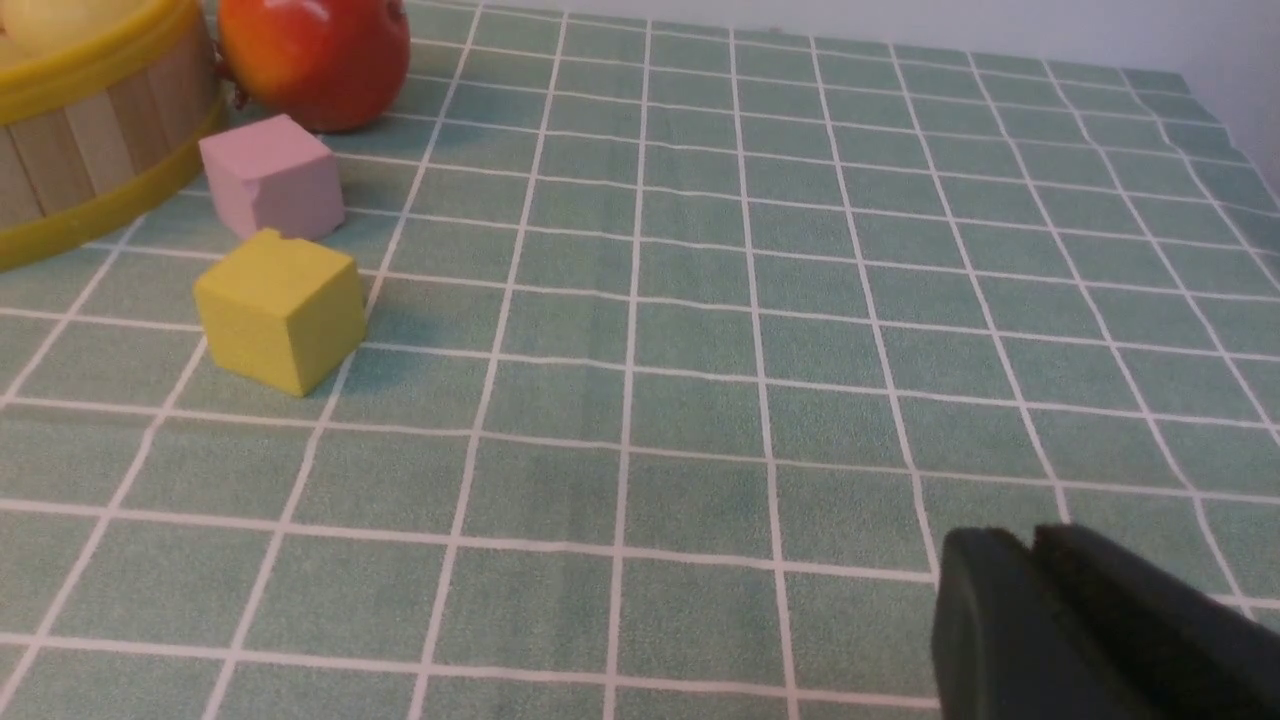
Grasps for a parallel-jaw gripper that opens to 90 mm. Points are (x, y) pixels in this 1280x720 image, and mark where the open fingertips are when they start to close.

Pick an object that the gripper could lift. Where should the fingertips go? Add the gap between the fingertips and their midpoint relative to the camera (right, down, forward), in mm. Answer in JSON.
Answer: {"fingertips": [[150, 333], [367, 398]], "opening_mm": 78, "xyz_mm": [-130, -4, 294]}

